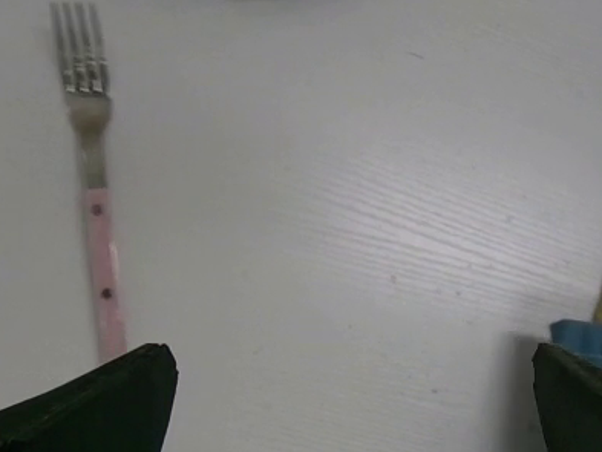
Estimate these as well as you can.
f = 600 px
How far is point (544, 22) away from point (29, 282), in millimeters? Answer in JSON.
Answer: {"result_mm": 362}
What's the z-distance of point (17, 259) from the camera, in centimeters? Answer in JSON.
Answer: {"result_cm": 33.7}
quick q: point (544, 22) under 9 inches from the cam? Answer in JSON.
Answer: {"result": false}
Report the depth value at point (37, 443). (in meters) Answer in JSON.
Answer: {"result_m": 0.093}
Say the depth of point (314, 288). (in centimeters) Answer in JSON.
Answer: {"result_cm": 35.4}
